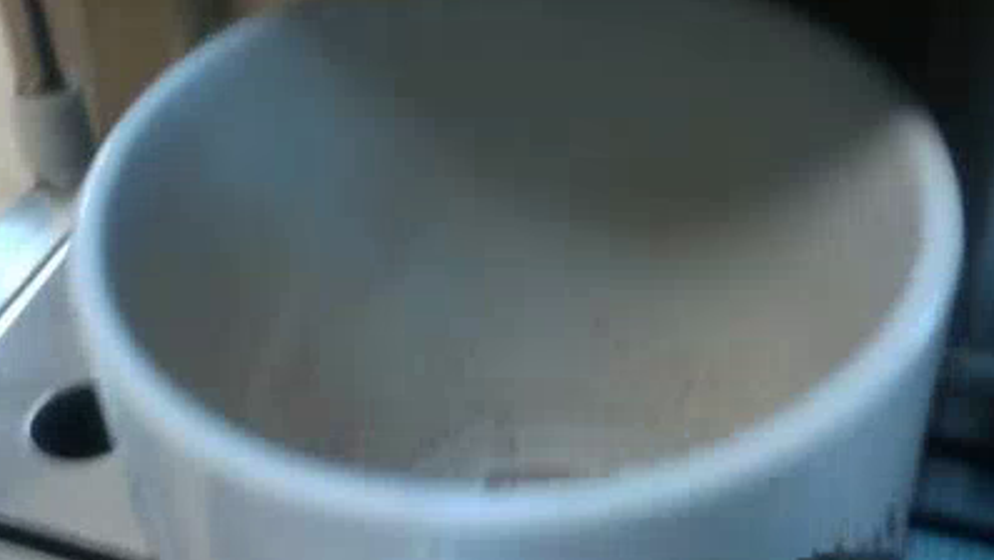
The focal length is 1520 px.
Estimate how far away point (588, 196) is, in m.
0.186
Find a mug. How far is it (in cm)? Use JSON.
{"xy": [513, 293], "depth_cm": 19.7}
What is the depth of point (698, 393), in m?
0.195
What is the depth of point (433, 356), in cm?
20.1
